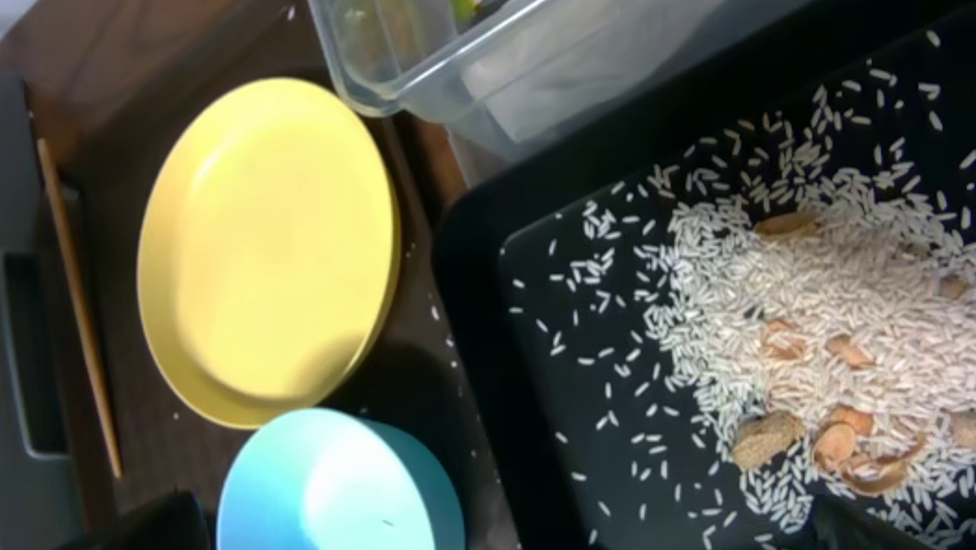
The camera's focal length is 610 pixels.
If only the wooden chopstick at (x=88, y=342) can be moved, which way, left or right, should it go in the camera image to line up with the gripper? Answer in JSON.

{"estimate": "right"}

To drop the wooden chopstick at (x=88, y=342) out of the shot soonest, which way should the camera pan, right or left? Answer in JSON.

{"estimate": "right"}

